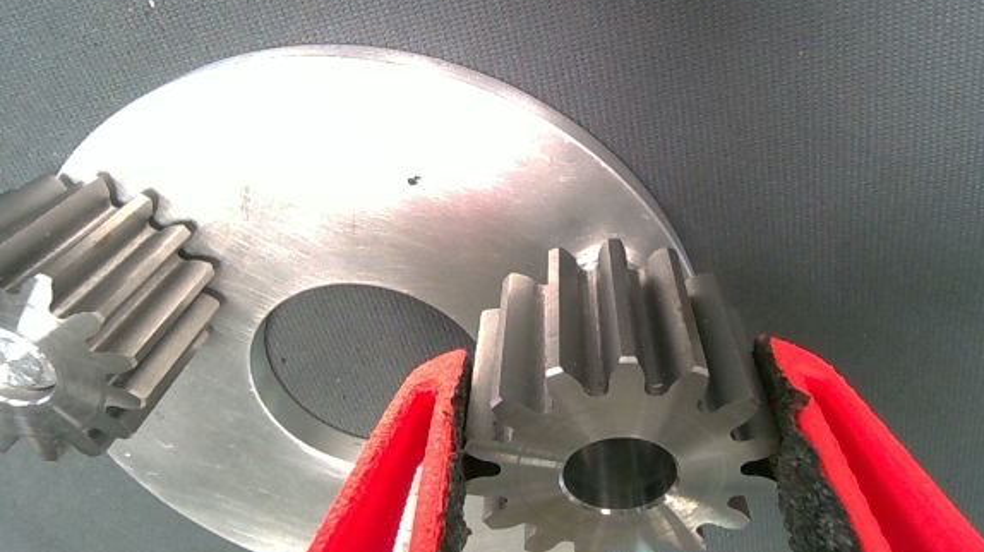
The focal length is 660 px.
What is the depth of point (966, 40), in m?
0.105
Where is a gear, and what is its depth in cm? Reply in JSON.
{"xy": [108, 309], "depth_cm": 10.3}
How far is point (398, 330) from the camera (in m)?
0.136
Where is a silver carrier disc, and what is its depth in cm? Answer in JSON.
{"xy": [287, 150], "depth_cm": 11.3}
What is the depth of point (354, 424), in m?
0.150
